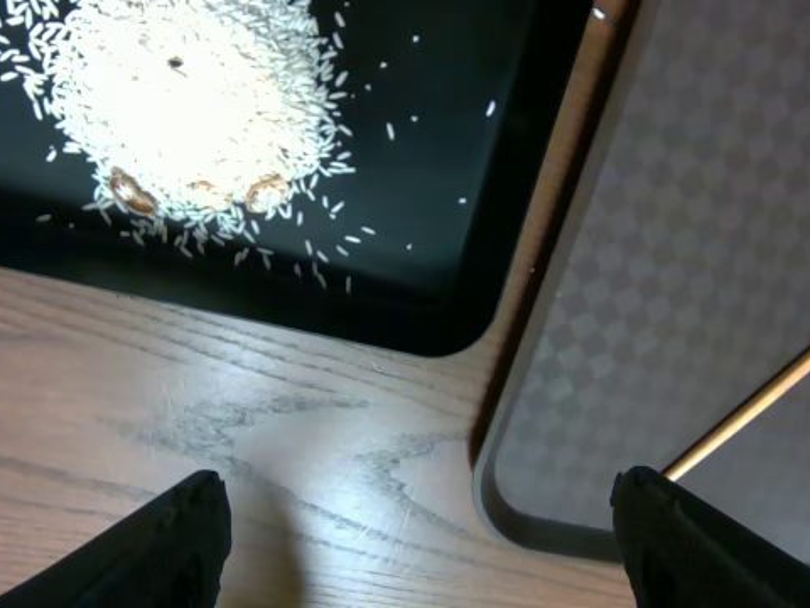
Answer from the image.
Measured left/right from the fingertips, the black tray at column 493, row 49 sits 0.032 m right.
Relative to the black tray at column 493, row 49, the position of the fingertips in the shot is lower.
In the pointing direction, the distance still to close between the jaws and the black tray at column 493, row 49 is 0.185 m.
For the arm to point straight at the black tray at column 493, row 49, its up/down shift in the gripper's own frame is 0.067 m up.
